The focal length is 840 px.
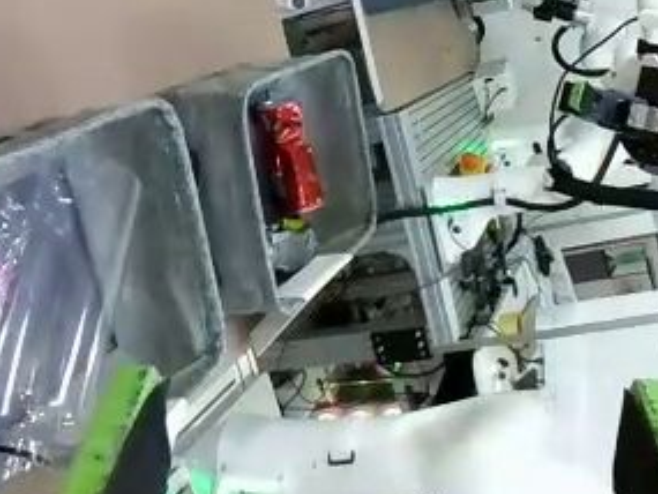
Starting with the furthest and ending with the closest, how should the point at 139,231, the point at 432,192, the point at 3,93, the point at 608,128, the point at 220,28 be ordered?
the point at 432,192 > the point at 220,28 > the point at 608,128 > the point at 139,231 > the point at 3,93

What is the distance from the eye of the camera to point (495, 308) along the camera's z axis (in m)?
2.251

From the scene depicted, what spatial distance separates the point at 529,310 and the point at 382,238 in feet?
1.750

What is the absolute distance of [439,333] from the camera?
2051 mm

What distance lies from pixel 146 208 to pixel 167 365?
133 millimetres

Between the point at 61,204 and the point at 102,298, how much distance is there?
3.38 inches

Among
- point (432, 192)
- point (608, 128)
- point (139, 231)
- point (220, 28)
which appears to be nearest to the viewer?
point (139, 231)

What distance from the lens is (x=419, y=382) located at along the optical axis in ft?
7.192

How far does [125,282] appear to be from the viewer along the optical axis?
2.204ft

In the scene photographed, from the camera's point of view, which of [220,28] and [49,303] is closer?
[49,303]

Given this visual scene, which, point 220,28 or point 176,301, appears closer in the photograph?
point 176,301

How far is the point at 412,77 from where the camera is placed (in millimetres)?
2032

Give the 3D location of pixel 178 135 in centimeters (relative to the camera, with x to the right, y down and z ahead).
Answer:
(-11.3, -8.4, 62.1)

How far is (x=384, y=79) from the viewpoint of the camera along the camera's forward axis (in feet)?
6.079

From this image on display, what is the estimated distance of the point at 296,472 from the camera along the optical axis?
98.7cm

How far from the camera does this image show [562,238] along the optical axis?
2688 millimetres

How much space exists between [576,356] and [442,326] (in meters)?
0.337

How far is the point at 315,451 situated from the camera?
99.1cm

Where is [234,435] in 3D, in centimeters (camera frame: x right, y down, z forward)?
(-12.0, 23.9, 104.3)

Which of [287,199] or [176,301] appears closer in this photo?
[176,301]

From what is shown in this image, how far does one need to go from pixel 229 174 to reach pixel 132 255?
0.122 meters

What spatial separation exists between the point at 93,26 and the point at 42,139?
0.772 ft

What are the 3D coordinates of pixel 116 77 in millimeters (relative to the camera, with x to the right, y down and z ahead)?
(-190, -149, 720)
